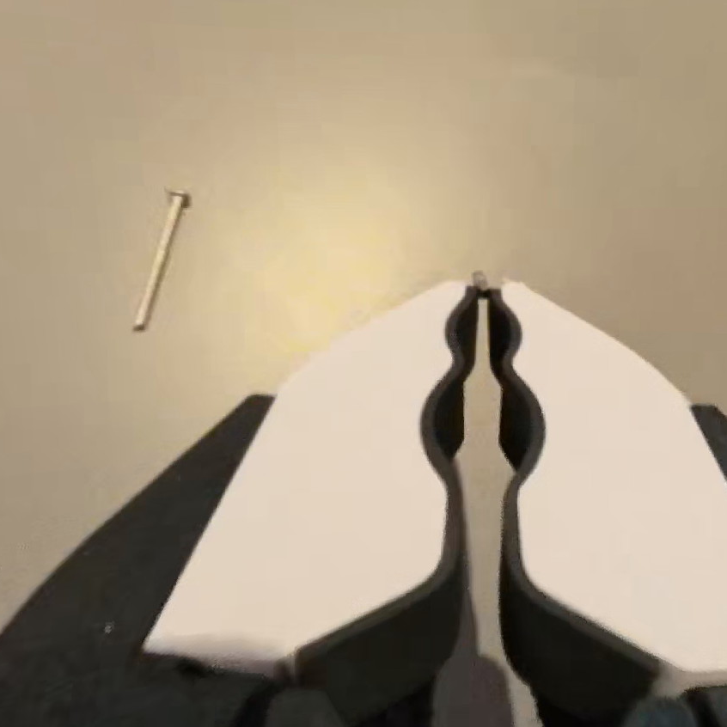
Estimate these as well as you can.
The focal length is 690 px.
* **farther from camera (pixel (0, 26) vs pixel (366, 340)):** pixel (0, 26)
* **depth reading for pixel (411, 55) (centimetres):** 20.7
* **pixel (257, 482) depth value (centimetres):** 8.5
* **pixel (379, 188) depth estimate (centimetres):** 19.7
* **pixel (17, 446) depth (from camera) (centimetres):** 17.2
